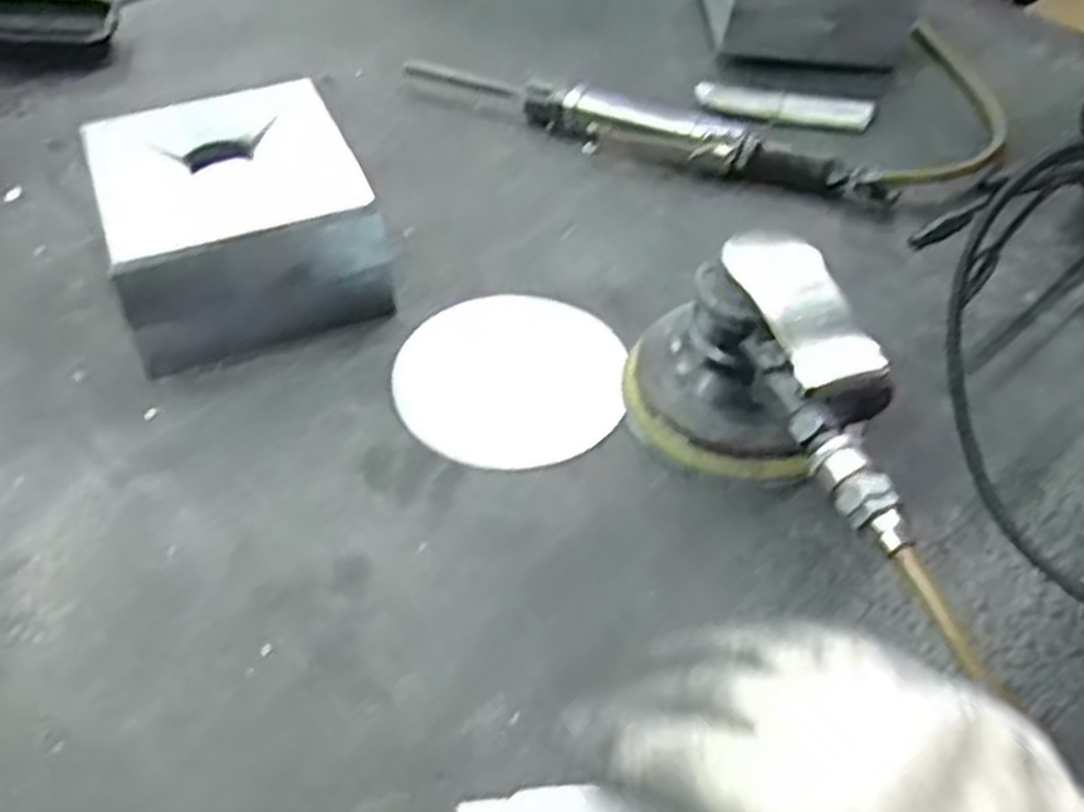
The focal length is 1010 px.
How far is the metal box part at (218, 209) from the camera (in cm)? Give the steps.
Opposite edges: (109, 267), (375, 195)
Real size ≈ 14.5 cm
Apparent size = √((375 − 109)² + (267 − 195)²) = 276 px
Distance = focal length × real size / apparent size = 1010 × 14.5 / 276 = 53.1 cm
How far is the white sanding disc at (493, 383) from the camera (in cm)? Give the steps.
Opposite edges: (390, 380), (622, 380)
Real size ≈ 11.9 cm
Apparent size = 622 − 390 = 232 px
Distance = focal length × real size / apparent size = 1010 × 11.9 / 232 = 51.8 cm
